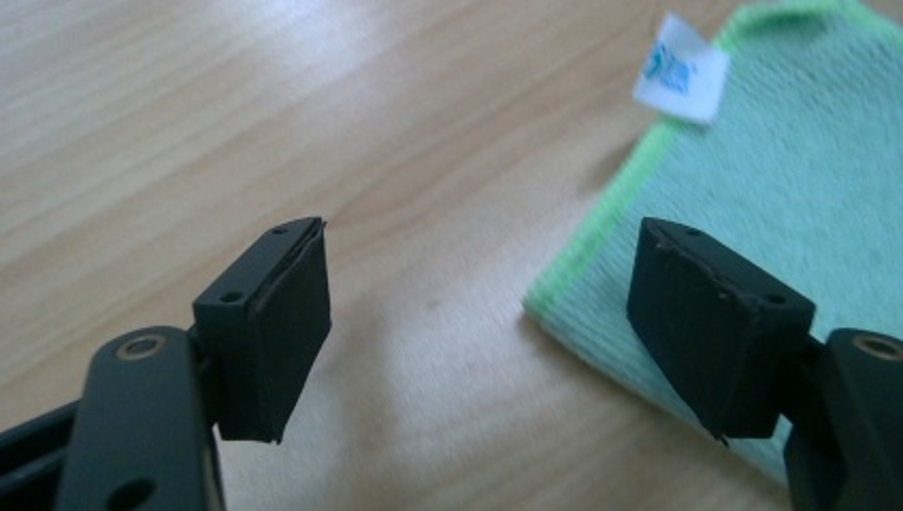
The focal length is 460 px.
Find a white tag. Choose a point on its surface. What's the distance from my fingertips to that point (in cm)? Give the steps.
Where the fingertips would meet: at (493, 282), depth ~ 11.2 cm
White tag: at (676, 71), depth ~ 11.9 cm
Forward = object depth - fingertip depth = 11.9 - 11.2 = 0.7 cm
Right of the fingertips ~ 4.8 cm
Down from the fingertips ~ -5.4 cm
Total distance = sqrt(forward**2 + right**2 + down**2) = sqrt(0.7**2 + 4.8**2 + (-5.4)**2) = 7.3 cm
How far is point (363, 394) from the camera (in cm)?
11.2
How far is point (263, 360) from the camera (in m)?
0.07
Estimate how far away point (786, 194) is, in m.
0.11
